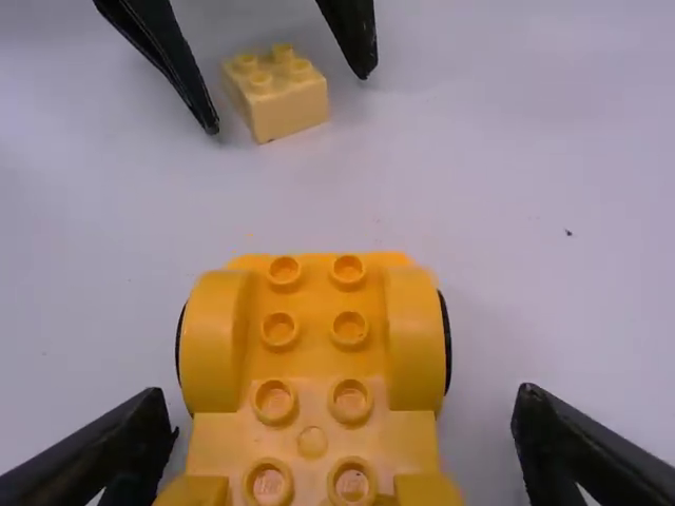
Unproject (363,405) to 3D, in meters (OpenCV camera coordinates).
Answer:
(0.005, 0.030, 0.084)

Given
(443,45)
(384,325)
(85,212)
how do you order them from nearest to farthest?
1. (384,325)
2. (85,212)
3. (443,45)

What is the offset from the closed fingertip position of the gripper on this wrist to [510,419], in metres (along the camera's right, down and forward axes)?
(0.043, 0.006, 0.010)

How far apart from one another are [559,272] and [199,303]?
10.7 centimetres

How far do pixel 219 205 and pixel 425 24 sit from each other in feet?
0.525

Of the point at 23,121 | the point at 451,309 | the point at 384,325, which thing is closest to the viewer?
the point at 384,325

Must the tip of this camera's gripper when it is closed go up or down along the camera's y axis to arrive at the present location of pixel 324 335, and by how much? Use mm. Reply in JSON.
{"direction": "up", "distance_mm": 17}

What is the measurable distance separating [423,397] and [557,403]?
1.01 inches

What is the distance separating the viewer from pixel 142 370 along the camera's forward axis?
11.5 cm

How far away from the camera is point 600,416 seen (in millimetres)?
104

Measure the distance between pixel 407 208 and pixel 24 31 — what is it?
24.9cm

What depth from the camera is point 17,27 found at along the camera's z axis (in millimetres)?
237

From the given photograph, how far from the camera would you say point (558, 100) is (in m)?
0.182

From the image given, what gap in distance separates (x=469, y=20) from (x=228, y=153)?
0.159 meters

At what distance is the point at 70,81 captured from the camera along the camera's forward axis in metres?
0.203

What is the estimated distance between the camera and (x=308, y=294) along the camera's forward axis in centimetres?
10.0

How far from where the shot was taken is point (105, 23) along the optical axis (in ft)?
0.783

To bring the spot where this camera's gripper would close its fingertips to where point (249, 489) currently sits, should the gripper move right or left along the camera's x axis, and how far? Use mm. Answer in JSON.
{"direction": "left", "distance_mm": 17}

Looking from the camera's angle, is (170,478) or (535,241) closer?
(170,478)

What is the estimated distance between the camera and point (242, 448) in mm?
81

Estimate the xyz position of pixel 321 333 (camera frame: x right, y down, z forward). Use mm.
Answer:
(-4, 17, 94)

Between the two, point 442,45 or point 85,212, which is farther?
point 442,45

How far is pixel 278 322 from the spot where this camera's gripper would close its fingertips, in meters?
0.025

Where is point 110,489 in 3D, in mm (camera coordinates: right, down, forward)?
(-45, 46, 81)

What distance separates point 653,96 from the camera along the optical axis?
0.181m

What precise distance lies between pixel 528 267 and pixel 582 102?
0.098 meters

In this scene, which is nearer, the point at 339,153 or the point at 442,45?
the point at 339,153
